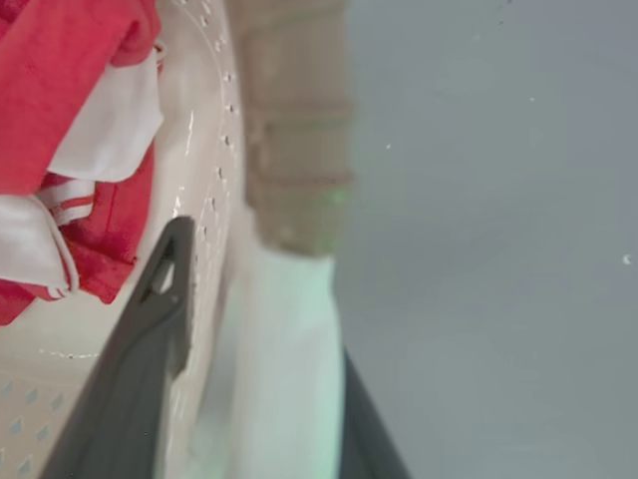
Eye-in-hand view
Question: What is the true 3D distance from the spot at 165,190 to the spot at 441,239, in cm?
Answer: 11.9 centimetres

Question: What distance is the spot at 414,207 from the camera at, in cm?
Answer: 22.2 centimetres

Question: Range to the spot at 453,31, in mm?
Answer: 201 millimetres

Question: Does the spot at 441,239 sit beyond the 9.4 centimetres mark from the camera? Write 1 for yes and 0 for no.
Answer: 1

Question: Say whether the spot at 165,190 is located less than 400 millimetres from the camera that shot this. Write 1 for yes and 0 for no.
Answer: 1

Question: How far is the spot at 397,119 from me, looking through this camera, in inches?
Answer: 8.3 inches

